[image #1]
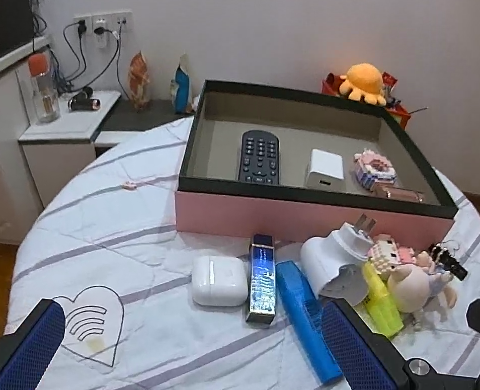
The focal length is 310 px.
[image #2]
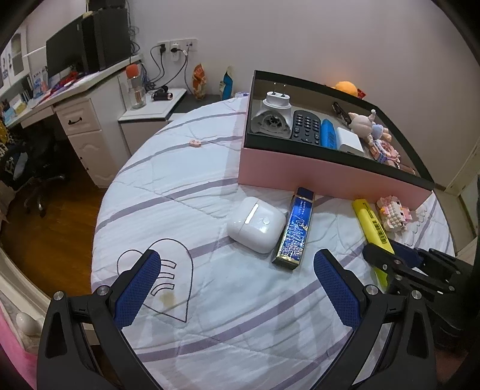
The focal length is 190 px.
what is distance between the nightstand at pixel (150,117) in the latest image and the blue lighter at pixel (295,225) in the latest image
89.9 centimetres
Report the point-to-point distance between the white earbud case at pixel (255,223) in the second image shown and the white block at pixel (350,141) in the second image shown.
19.1 centimetres
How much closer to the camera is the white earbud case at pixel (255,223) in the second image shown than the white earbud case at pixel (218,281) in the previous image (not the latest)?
7.9 centimetres
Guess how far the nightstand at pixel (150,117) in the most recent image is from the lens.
78.6 centimetres
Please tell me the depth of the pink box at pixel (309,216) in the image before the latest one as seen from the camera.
26.2 centimetres
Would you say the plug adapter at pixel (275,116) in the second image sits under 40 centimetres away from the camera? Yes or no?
yes
